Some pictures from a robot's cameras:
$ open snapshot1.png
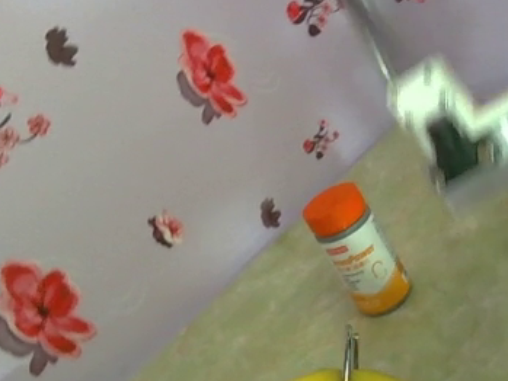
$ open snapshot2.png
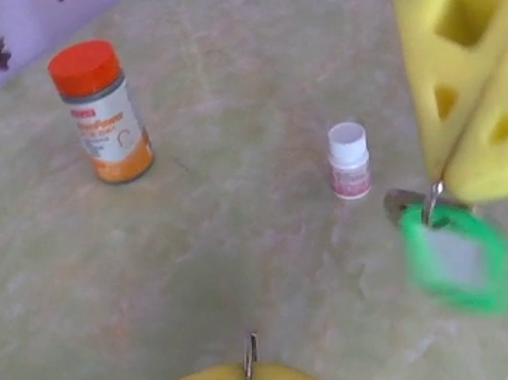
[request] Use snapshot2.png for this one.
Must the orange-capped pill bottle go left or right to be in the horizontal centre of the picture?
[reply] right
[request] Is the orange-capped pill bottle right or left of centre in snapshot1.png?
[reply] right
